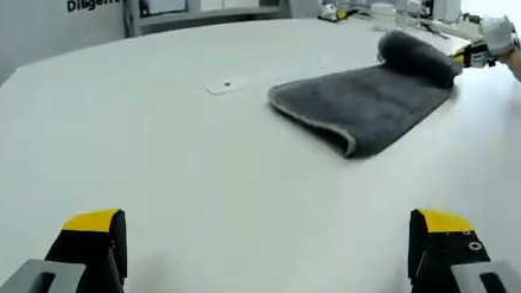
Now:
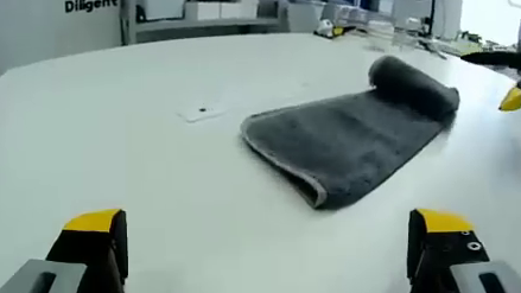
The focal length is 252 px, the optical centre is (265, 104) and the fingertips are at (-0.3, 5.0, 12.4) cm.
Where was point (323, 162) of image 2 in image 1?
[347, 119]
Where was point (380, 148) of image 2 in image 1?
[396, 109]
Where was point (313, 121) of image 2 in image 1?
[333, 89]
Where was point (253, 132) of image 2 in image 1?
[280, 98]
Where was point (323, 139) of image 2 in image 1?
[344, 102]
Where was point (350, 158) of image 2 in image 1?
[371, 116]
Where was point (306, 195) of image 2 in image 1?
[336, 146]
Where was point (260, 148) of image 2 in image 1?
[289, 111]
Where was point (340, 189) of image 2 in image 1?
[366, 139]
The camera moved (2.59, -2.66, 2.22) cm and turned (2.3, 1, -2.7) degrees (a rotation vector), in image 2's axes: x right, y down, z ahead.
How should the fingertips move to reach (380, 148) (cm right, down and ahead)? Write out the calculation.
Match in image 1: (396, 109)
Lens distortion: too large to triangulate
Estimated depth ≈ 27.4 cm
Right of the camera ≈ 13.6 cm
Down from the camera ≈ 5.3 cm
From the fingertips = (right, down, depth) - fingertips = (13.6, 5.3, 27.4) - (-0.3, 5.0, 12.4) = (13.9, 0.3, 15.0) cm
Would closing now pinch that exact spot? no
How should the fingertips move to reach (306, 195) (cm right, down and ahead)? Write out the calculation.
Match in image 1: (336, 146)
Lens distortion: small
Without the rotation = (336, 146) rotated by (-2.3, -1, 2.7) degrees = (330, 159)
Parallax in y = 159 - 195 = -36 px
Pixels from centre = 159 - 104 = 55 px
Depth = (focal length * move down - pixels from centre * move ahead) / parallax = (252 * (-2.66) - 55 * 2.22) / (-36) = (-670.32 - 122.1) / (-36) = -792.42 / (-36) = 22.0 cm
Right of the camera ≈ 3.8 cm
Down from the camera ≈ 8.4 cm
From the fingertips = (right, down, depth) - fingertips = (3.8, 8.4, 22.0) - (-0.3, 5.0, 12.4) = (4.1, 3.4, 9.6) cm
Would closing now pinch that exact spot? no
